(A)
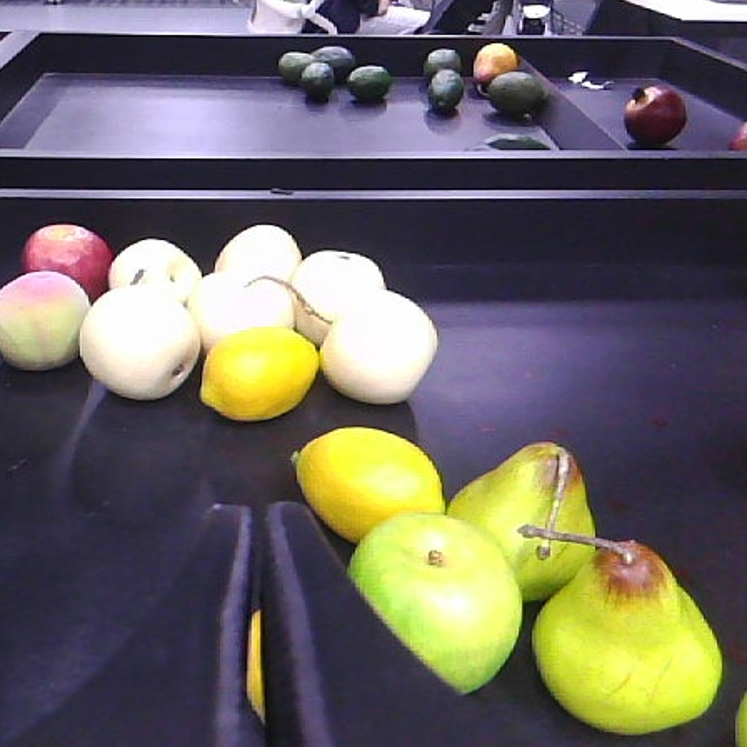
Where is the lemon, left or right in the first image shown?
left
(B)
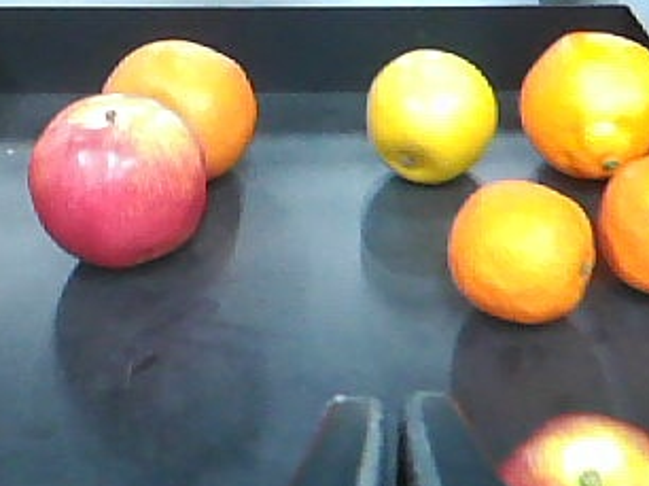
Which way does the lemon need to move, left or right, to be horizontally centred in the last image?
left
